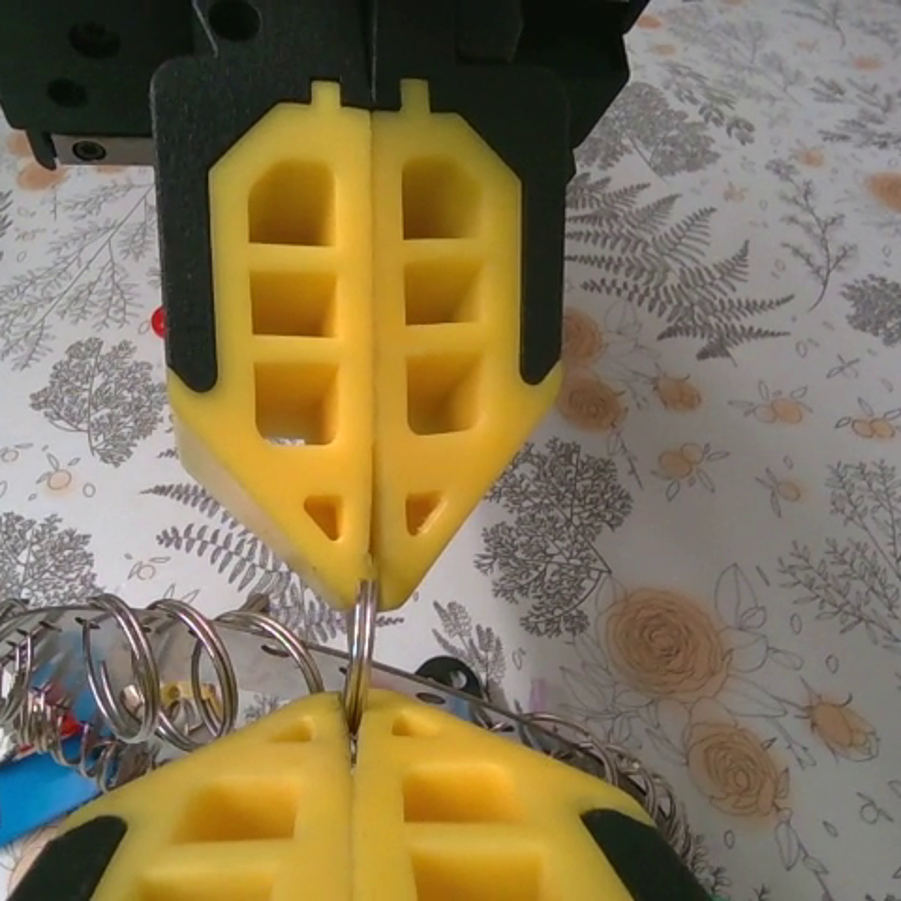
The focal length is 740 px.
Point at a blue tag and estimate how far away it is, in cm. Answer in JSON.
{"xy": [29, 793], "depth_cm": 20.8}
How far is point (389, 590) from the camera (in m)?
0.095
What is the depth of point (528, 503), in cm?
27.9
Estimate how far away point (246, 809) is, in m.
0.072
